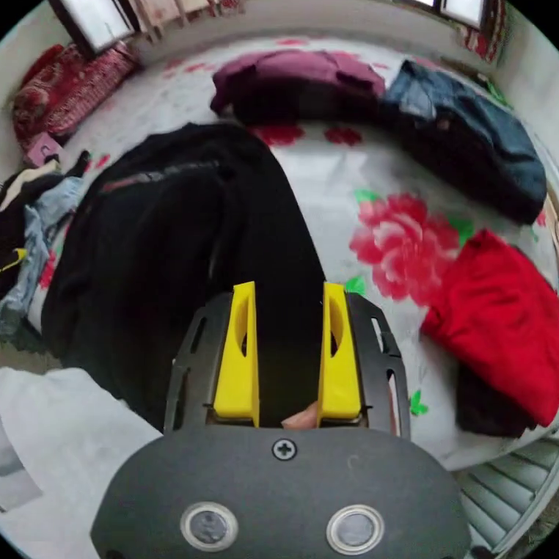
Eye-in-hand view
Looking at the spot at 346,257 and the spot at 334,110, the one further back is the spot at 334,110.
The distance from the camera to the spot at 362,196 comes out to 15 inches.
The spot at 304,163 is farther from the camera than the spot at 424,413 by 7 inches.
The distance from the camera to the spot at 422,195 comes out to 15 inches.
